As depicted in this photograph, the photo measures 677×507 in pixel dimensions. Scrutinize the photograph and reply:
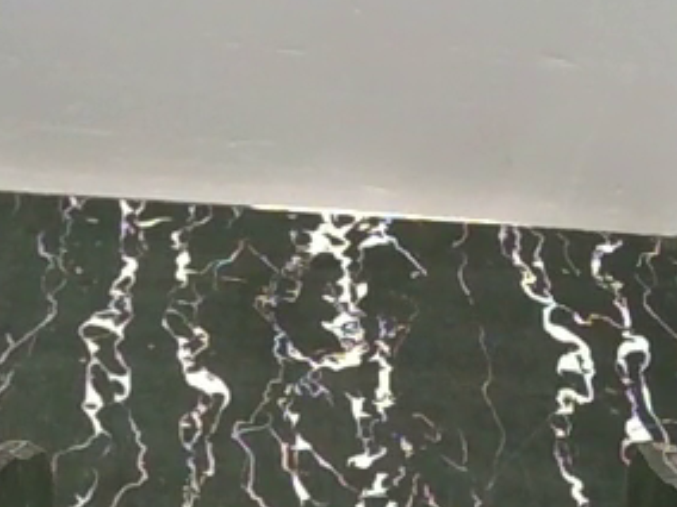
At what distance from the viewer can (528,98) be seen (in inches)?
27.52

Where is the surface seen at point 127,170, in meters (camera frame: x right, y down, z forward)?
(-0.145, -0.056, 0.731)

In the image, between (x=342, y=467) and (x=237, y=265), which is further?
(x=237, y=265)

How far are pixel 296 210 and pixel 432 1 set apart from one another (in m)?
0.17

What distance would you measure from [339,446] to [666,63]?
34.1cm

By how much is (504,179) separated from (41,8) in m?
0.33

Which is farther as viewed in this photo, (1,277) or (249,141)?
(249,141)

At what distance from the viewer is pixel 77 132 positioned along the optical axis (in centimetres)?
71.9

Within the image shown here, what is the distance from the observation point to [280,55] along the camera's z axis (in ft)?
2.25

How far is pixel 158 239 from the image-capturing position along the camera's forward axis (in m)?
0.69

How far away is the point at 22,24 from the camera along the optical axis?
679 mm

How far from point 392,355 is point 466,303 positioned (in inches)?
2.90

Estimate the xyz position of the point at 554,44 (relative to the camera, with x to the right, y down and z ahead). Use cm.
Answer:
(14.0, -13.5, 67.8)

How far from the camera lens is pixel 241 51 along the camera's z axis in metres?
0.69

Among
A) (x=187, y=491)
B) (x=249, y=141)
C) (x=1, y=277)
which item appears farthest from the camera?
(x=249, y=141)

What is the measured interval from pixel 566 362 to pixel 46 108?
381mm

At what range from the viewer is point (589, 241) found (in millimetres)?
722

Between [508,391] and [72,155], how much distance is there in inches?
13.58

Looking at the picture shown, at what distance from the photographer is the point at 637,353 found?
2.062ft

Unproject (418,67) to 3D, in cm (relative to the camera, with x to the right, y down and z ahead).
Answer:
(5.3, -12.1, 68.9)

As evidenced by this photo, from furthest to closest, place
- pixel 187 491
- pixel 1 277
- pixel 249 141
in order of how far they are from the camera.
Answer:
pixel 249 141 > pixel 1 277 > pixel 187 491

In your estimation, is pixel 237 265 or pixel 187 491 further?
pixel 237 265

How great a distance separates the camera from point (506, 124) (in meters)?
0.71
